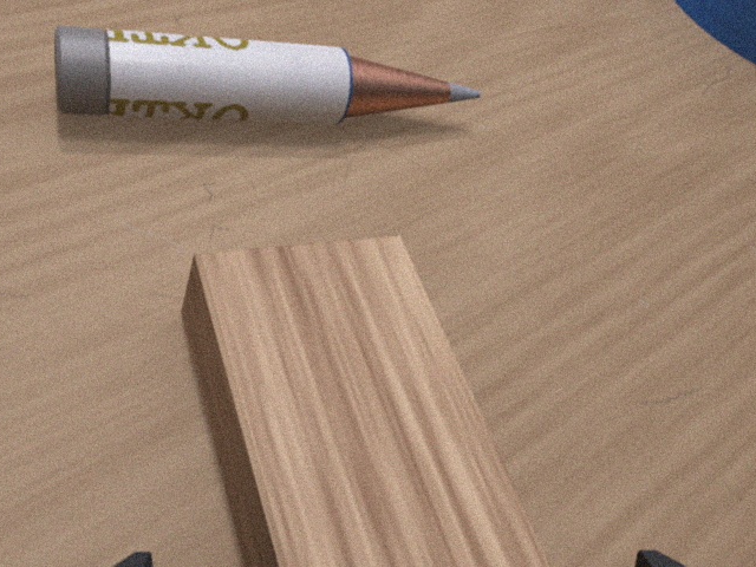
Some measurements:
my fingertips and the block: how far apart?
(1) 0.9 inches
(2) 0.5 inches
1
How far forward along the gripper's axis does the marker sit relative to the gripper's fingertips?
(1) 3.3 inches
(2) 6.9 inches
1
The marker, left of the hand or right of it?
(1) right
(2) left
2
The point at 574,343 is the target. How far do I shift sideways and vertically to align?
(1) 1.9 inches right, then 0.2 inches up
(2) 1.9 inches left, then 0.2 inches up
1
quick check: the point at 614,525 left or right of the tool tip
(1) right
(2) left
1
